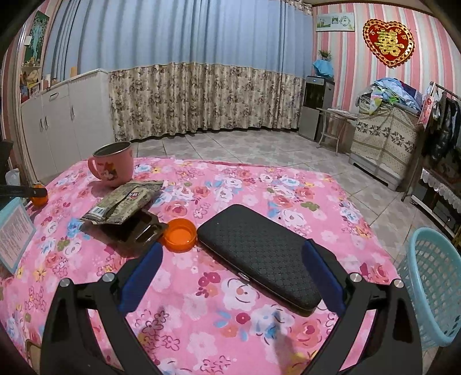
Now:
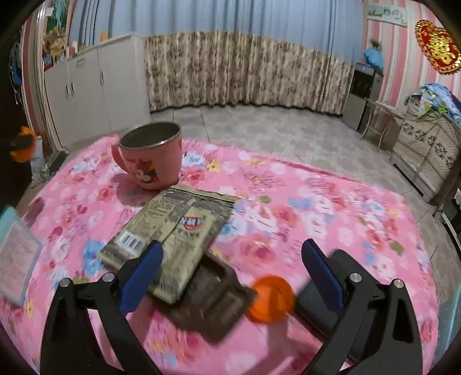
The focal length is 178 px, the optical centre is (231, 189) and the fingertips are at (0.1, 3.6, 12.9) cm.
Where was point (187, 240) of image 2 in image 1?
[130, 201]
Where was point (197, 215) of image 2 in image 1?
[138, 191]
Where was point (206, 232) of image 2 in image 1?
[142, 196]
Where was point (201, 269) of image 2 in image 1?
[140, 222]
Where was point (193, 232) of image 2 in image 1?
[134, 198]
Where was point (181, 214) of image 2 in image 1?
[129, 191]
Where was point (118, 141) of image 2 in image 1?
[92, 156]
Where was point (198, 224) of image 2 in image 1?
[138, 194]
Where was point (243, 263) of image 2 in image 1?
[165, 215]
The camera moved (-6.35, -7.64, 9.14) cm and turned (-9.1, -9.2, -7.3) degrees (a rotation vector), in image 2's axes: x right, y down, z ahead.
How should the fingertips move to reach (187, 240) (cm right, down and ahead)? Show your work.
Same point in image 1: (130, 201)
Lens distortion: large, but it mostly cancels out here
Without the rotation = (130, 201) rotated by (9.1, 9.2, 7.3) degrees = (165, 162)
Disparity in y = 162 - 240 = -78 px
Pixels from centre = 162 - 189 = -27 px
Depth = (focal length * move down - pixels from centre * move ahead) / disparity = (178 * (-7.64) - (-27) * 9.14) / (-78) = (-1359.92 - (-246.78)) / (-78) = -1113.14 / (-78) = 14.3 cm
Right of the camera ≈ -3.7 cm
Down from the camera ≈ 4.3 cm
From the fingertips = (right, down, depth) - fingertips = (-3.7, 4.3, 14.3) - (0.1, 3.6, 12.9) = (-3.8, 0.7, 1.4) cm
Would the fingertips close on that exact spot? maybe
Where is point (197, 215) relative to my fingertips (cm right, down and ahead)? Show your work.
Same point in image 1: (138, 191)
Lens distortion: large, but it mostly cancels out here
Without the rotation = (138, 191) rotated by (9.1, 9.2, 7.3) degrees = (173, 154)
Disparity in y = 154 - 215 = -61 px
Pixels from centre = 154 - 189 = -35 px
Depth = (focal length * move down - pixels from centre * move ahead) / disparity = (178 * (-7.64) - (-35) * 9.14) / (-61) = (-1359.92 - (-319.9)) / (-61) = -1040.02 / (-61) = 17.0 cm
Right of the camera = (x - centre x) * depth / focal length = (197 - 231) * 17.0 / 178 = -3.2 cm
Down from the camera = (y - centre y) * depth / focal length = (215 - 189) * 17.0 / 178 = 2.5 cm
From the fingertips = (right, down, depth) - fingertips = (-3.2, 2.5, 17.0) - (0.1, 3.6, 12.9) = (-3.3, -1.1, 4.1) cm
Would the fingertips close on that exact spot? no
